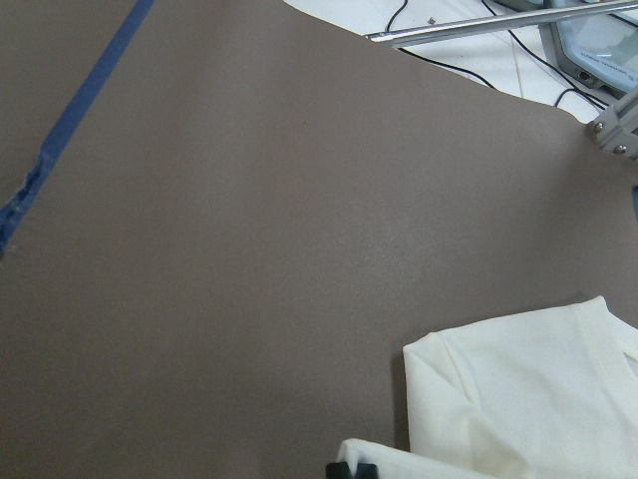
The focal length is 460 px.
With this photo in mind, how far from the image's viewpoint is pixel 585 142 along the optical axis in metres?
0.398

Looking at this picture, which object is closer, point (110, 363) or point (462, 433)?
point (110, 363)

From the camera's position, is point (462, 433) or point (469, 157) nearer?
point (462, 433)

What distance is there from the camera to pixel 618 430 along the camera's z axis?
0.840 ft

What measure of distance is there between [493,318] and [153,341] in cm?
18.6

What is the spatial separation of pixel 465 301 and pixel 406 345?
0.052 meters

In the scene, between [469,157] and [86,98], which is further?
[469,157]

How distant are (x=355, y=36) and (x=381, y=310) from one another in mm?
232

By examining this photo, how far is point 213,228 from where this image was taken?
0.239m

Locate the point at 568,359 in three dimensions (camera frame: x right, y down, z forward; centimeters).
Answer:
(14.5, 6.8, 27.0)

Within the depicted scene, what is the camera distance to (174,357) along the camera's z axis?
7.90 inches

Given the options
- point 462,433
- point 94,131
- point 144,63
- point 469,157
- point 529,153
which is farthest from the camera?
point 529,153

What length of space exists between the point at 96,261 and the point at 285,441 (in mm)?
116

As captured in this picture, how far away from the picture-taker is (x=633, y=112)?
0.367 m

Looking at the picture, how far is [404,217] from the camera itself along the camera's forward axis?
287 mm

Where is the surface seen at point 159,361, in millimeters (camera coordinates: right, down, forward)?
(-68, 51, 198)

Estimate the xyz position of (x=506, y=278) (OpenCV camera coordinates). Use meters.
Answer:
(0.116, 0.023, 0.288)

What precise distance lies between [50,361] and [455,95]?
0.330 m

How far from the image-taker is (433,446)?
0.709ft

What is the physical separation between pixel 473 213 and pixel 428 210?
3.5 centimetres

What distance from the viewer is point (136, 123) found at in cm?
25.6

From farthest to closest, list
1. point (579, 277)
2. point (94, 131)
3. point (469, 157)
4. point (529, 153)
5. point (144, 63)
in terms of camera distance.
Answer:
point (529, 153) > point (469, 157) > point (579, 277) > point (144, 63) > point (94, 131)

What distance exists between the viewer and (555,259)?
1.022 feet
